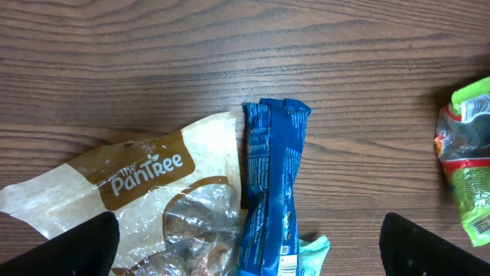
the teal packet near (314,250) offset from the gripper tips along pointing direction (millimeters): 94
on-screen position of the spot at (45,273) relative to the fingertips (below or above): below
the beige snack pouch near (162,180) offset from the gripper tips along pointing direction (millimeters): 82
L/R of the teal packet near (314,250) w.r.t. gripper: right
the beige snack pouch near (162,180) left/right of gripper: left
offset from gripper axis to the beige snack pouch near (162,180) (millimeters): left 62 / down 37
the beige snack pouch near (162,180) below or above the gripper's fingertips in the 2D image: above
